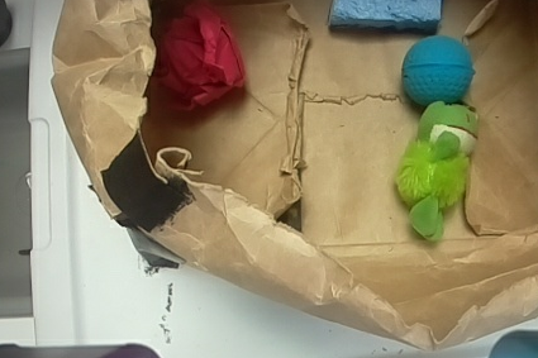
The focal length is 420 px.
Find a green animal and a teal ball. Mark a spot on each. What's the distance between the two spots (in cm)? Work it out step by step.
Green animal: at (434, 167), depth ≈ 22.3 cm
Teal ball: at (439, 70), depth ≈ 22.3 cm
Gap across the image ≈ 5.3 cm
Depth gap = 22.3 - 22.3 = 0.0 cm
Total distance = √(gap across the image² + depth gap²) = √(5.3² + 0.0²) = 5.3 cm
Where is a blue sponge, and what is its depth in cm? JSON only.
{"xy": [386, 4], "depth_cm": 24.0}
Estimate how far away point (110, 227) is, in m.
0.256
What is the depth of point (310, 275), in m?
0.132
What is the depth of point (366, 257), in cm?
25.2
